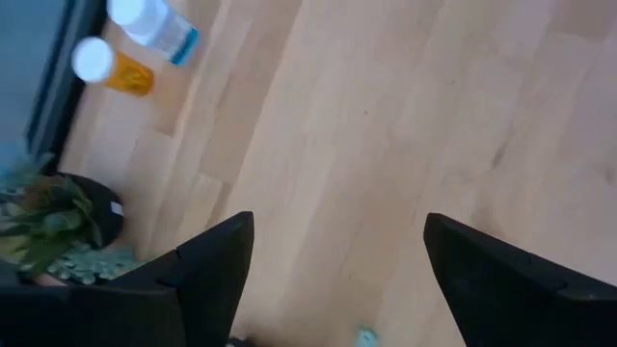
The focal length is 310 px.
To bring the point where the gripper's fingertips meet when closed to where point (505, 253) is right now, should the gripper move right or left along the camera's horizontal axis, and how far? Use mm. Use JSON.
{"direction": "right", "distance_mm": 36}

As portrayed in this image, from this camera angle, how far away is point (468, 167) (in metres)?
0.294

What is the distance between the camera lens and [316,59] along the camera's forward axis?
13.03 inches

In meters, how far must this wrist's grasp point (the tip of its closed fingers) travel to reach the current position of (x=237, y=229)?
0.037

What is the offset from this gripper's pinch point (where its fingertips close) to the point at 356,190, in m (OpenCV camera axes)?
(0.035, -0.005, 0.207)

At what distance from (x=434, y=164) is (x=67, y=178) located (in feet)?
1.176

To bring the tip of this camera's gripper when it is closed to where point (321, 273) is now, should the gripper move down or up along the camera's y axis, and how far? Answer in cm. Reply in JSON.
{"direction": "down", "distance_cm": 8.1}

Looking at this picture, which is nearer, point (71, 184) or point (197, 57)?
point (71, 184)

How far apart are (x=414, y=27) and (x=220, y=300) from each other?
12.54 inches

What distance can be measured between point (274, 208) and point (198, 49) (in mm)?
207

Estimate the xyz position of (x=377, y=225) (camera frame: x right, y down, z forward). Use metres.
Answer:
(0.066, 0.049, 0.311)

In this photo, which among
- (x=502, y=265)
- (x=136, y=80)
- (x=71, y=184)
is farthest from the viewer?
(x=136, y=80)

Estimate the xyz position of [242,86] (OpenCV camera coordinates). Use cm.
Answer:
(-7.7, -10.1, 34.9)

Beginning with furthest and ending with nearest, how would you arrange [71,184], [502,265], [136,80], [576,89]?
[136,80]
[71,184]
[576,89]
[502,265]

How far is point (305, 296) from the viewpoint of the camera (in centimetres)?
32.4

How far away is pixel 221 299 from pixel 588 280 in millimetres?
82

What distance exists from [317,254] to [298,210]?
5.0 cm

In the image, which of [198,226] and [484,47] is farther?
[198,226]

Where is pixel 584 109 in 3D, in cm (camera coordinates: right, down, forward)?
(24.3, -6.0, 27.5)

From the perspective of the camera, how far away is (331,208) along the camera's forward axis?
32.2cm

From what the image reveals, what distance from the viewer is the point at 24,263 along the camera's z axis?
10.84 inches

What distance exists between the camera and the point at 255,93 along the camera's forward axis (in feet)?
1.131

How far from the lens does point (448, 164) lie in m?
0.298

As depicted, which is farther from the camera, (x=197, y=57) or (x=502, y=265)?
(x=197, y=57)

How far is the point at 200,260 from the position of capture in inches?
2.77

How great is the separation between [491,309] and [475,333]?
1.1 centimetres

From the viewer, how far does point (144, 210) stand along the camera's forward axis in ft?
1.216
